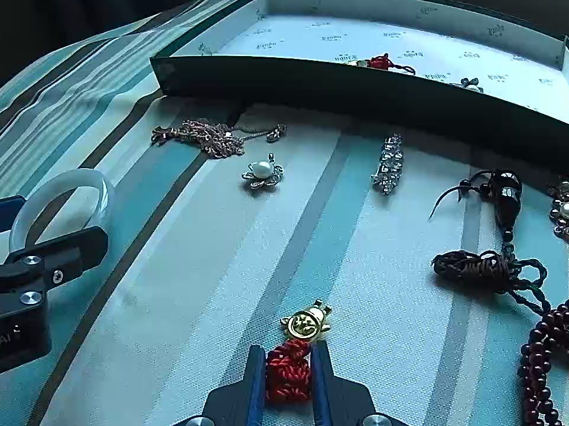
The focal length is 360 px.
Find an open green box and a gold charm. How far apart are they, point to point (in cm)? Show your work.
Open green box: at (402, 98), depth: about 18.2 cm
Gold charm: at (307, 323), depth: about 13.5 cm
Gap in the image plane: about 13.0 cm
Depth gap = 18.2 - 13.5 = 4.7 cm
Total distance = sqrt(gap in the image plane^2 + depth gap^2) = sqrt(13.0^2 + 4.7^2) = 13.8 cm
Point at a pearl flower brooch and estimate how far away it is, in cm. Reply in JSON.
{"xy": [262, 173], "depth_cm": 17.9}
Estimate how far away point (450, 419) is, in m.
0.112
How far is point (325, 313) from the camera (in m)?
0.138
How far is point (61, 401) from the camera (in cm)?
12.8
